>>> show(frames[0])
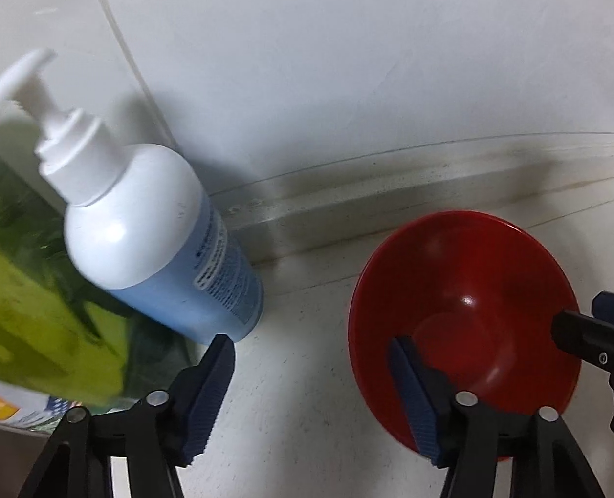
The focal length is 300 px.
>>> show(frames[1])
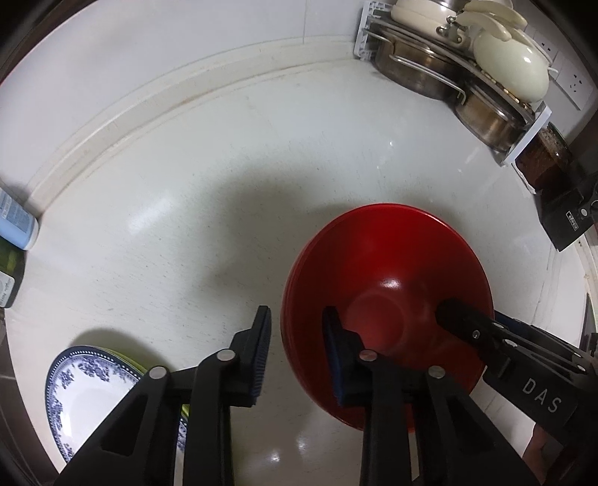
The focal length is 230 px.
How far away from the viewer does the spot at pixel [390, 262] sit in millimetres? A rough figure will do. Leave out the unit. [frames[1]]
142
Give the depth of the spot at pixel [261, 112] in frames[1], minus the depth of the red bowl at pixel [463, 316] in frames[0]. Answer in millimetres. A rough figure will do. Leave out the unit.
99
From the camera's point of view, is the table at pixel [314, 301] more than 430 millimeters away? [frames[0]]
No.
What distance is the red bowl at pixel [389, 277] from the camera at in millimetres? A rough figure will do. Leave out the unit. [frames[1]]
148
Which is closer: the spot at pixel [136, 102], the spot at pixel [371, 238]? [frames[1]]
spot at pixel [371, 238]
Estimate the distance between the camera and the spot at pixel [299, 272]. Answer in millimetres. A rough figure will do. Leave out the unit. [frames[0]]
199
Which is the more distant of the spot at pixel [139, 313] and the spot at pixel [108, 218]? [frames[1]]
spot at pixel [108, 218]
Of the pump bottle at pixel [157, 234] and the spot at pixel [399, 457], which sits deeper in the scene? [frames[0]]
spot at pixel [399, 457]
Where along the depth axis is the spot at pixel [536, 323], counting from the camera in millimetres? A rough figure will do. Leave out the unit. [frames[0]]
122
